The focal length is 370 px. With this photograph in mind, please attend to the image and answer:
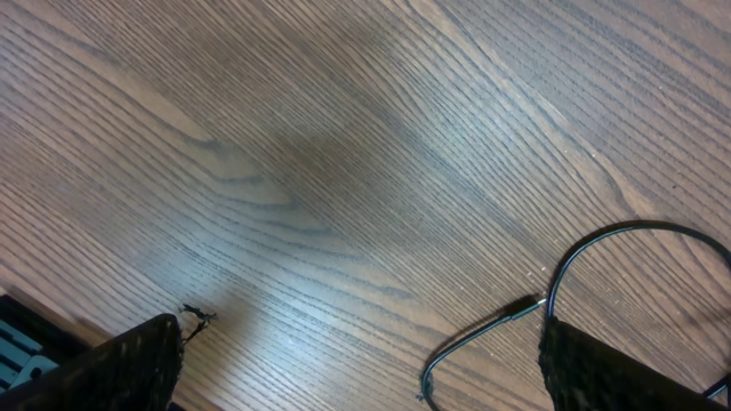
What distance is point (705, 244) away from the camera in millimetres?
269

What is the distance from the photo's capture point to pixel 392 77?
0.246m

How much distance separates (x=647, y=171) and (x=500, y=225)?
4.20 inches

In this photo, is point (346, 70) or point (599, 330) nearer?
point (346, 70)

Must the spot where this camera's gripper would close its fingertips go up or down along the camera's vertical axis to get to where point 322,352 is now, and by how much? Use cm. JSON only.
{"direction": "down", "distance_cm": 8.3}

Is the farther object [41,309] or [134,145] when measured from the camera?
[41,309]

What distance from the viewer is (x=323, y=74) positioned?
247 mm

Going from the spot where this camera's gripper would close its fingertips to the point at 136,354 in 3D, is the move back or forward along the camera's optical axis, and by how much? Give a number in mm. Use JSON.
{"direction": "back", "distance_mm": 18}

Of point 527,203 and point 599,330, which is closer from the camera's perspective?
point 527,203

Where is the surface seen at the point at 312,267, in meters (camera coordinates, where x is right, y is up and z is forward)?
(-0.041, -0.046, 0.280)

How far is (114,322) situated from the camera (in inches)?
11.60

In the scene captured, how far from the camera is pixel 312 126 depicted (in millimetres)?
255

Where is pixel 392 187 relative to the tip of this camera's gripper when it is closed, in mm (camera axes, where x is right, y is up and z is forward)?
(19, 47, 169)

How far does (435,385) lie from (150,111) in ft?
0.982

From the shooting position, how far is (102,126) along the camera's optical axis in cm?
25.8

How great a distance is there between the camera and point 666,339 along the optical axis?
288mm

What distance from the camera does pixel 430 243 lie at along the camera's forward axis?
0.896ft

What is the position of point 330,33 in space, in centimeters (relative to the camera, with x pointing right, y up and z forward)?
(-2.3, 11.2, 24.1)

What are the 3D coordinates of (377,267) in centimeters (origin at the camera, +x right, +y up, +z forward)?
(0.8, -4.6, 27.8)

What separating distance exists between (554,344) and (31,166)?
13.53 inches

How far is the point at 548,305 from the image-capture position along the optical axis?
282 mm

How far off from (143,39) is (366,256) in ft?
0.694

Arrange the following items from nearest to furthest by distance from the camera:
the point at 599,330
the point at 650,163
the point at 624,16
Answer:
1. the point at 624,16
2. the point at 650,163
3. the point at 599,330

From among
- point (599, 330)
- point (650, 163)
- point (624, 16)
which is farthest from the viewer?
point (599, 330)

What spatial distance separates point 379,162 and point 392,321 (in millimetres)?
124

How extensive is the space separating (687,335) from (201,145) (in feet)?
1.290

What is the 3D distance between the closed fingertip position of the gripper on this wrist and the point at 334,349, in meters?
0.218
